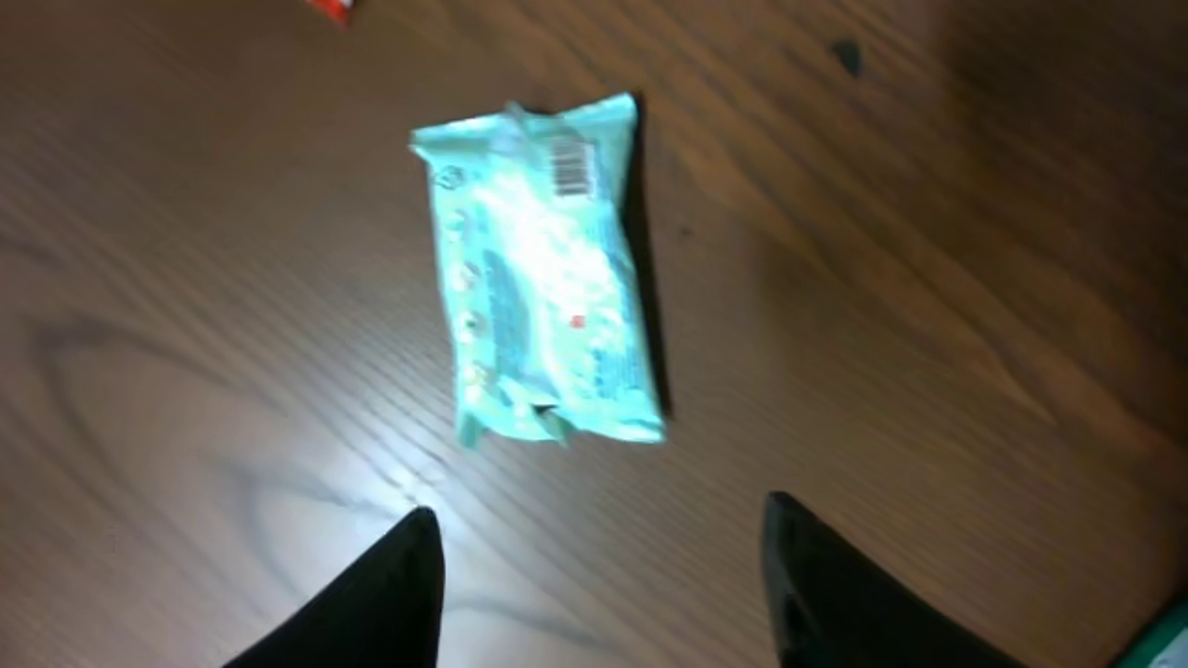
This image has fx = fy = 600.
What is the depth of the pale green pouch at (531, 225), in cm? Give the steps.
True size ~ 12.7 cm
Edge pixels: (522, 110), (549, 438)
Size in pixels = sqrt((549 - 522)**2 + (438 - 110)**2) = 329 px
Distance = focal length * true size / size in pixels = 600 * 12.7 / 329 = 23.2 cm
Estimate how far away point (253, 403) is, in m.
0.265
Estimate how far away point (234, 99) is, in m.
0.257
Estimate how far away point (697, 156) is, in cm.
24.0
